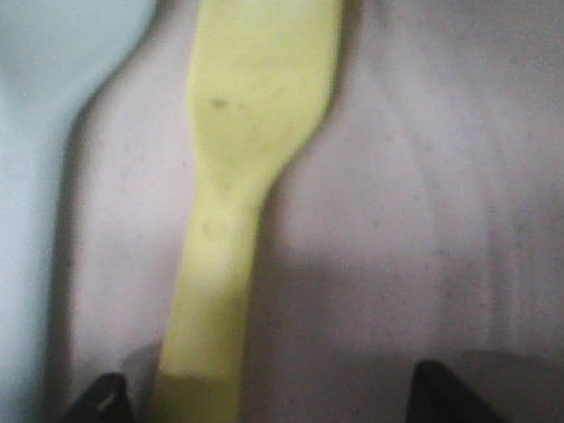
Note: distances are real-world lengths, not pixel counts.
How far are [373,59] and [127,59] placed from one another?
4.1 cm

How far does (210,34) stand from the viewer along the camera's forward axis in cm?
11.4

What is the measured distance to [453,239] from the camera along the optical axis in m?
0.123

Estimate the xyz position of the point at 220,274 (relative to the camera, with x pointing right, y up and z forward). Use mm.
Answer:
(-10, -10, 112)

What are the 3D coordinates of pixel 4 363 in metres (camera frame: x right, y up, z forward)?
(-0.047, -0.026, 0.117)

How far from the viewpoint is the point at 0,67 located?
11.7 centimetres

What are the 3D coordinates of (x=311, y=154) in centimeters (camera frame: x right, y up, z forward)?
(0.5, 1.0, 12.2)

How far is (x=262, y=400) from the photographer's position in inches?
4.90

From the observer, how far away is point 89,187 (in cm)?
11.7

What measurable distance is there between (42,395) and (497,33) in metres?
0.095

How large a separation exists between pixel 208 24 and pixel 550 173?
5.8cm

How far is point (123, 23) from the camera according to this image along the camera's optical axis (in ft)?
0.374

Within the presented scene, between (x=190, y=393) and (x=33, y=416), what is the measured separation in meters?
0.029

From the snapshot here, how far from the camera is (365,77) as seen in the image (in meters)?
0.120

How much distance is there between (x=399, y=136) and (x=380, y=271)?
2.4 centimetres

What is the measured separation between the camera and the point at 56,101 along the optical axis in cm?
11.5

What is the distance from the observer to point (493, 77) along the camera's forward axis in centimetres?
11.2
